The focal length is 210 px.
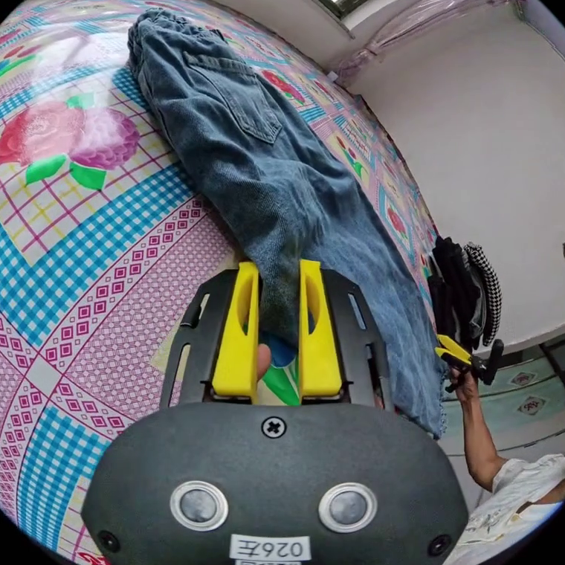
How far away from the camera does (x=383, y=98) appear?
122.0cm

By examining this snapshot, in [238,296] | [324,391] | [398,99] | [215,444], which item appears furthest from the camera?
[398,99]

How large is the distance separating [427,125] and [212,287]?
6.265 ft

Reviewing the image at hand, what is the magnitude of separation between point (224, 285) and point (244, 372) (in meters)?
0.047

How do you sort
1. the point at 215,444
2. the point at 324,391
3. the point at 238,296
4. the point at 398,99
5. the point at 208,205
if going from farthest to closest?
1. the point at 398,99
2. the point at 208,205
3. the point at 238,296
4. the point at 324,391
5. the point at 215,444

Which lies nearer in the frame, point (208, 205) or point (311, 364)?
point (311, 364)

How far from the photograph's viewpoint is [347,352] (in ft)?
0.245

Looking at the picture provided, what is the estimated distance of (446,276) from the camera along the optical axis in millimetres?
785

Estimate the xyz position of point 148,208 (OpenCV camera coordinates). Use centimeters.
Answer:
(-9.5, -5.1, 12.4)

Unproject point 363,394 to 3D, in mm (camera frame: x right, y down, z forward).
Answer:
(27, 38, 62)

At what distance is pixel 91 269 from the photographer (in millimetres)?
92

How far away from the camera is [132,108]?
4.94 inches

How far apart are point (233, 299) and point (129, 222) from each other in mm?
93

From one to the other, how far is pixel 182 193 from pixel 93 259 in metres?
0.083

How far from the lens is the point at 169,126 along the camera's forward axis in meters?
0.131

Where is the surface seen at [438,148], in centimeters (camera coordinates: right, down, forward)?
(116.5, -96.6, 108.8)

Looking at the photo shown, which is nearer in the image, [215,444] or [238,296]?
[215,444]

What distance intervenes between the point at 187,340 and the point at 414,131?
192.9cm

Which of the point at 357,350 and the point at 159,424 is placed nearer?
the point at 159,424

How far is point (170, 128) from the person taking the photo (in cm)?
13.2

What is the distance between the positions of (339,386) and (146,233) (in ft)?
0.461

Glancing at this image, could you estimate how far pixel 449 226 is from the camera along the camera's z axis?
1208mm

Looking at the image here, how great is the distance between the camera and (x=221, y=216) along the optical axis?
16.2 centimetres
